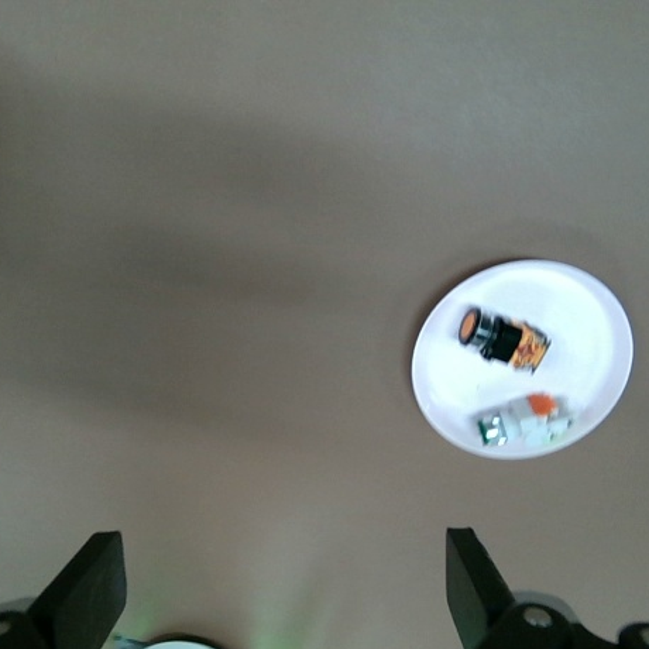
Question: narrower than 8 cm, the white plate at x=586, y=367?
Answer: No

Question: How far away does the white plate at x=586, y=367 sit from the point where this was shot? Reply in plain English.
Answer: It's about 47.5 cm away.

